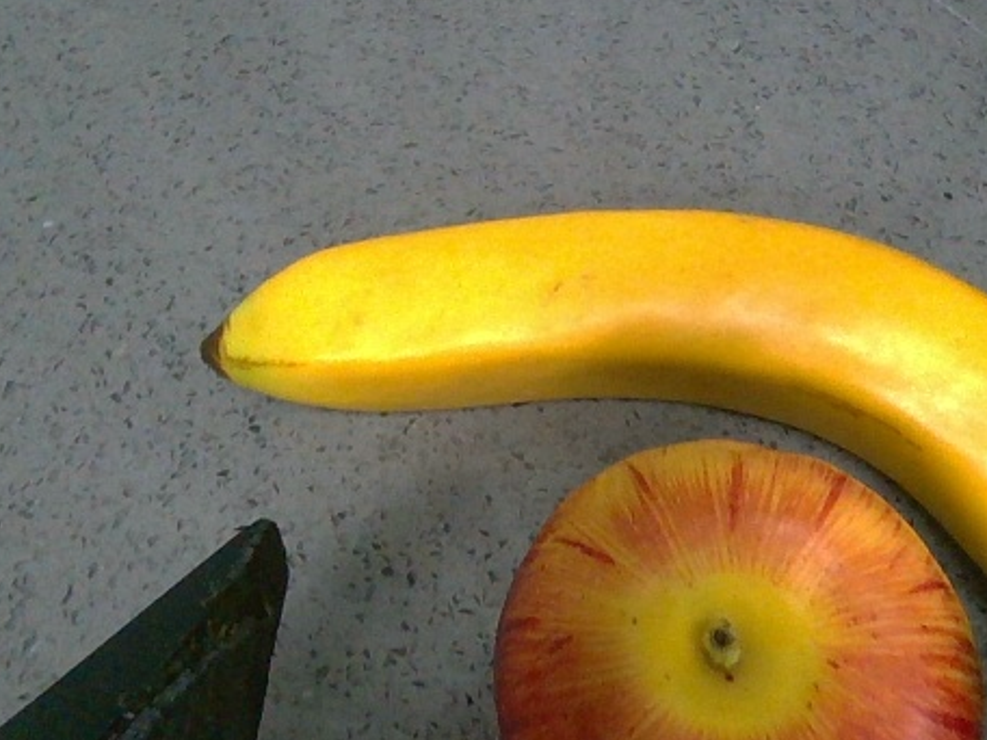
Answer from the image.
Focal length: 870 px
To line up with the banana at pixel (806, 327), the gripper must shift right.
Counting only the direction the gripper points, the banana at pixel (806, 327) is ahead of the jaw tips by 0.06 metres.
